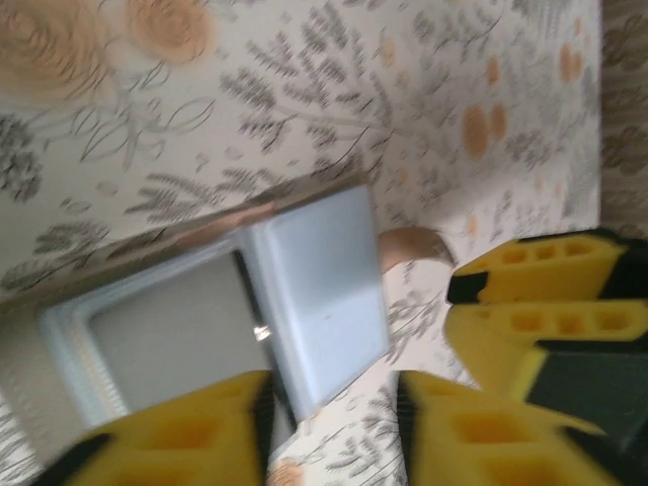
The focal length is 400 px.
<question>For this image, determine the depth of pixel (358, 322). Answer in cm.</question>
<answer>20</answer>
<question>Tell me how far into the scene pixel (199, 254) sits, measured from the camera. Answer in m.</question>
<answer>0.14</answer>
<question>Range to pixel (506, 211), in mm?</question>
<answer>332</answer>
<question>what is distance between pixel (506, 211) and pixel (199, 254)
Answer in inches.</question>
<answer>11</answer>
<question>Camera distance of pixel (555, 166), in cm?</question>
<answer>41</answer>
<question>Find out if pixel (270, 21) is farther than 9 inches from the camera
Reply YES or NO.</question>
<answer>NO</answer>
